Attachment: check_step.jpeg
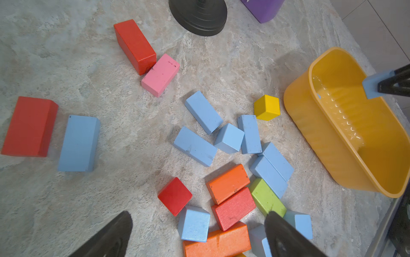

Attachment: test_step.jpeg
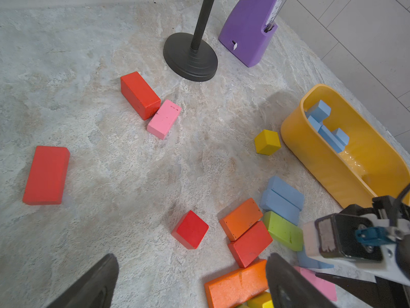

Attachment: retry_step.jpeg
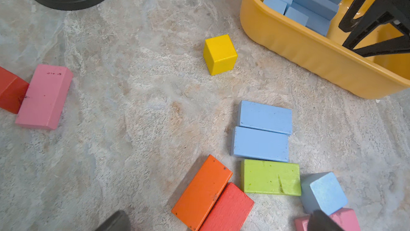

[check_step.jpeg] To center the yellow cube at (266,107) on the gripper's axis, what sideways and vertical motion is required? Correction is 10.7 cm to the right and 1.9 cm up.
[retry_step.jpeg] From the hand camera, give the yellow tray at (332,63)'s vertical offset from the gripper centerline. 1.8 cm up.
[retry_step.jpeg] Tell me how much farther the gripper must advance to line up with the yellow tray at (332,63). It's 15.8 cm.
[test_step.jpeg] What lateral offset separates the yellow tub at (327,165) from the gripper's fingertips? Approximately 22.3 cm to the right.
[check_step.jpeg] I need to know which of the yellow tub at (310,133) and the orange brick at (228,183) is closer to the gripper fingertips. Closer one's the orange brick.
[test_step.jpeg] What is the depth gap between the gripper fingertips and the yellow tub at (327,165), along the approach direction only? The yellow tub at (327,165) is 19.0 cm ahead.
